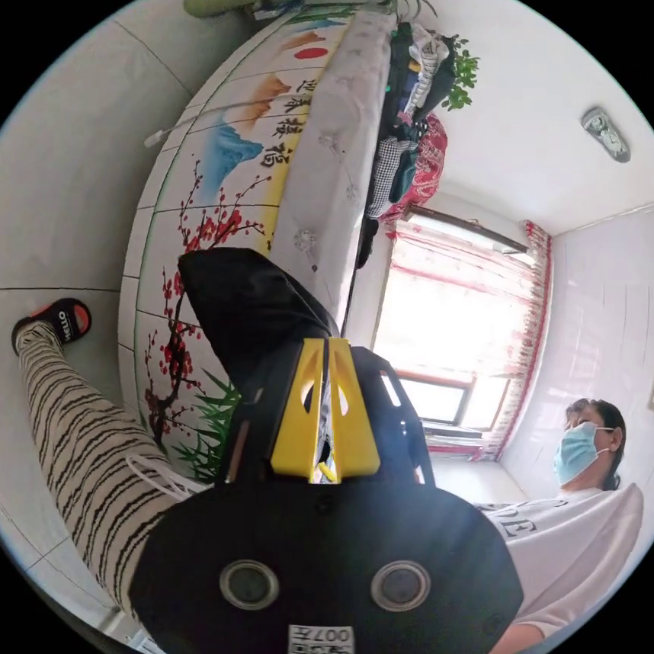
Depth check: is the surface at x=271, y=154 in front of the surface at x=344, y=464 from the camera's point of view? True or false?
False.
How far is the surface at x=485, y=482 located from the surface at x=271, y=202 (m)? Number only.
2.926
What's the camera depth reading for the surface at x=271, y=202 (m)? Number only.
0.275
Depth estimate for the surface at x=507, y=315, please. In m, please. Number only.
1.782
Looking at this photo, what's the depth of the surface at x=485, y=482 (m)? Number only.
1.562
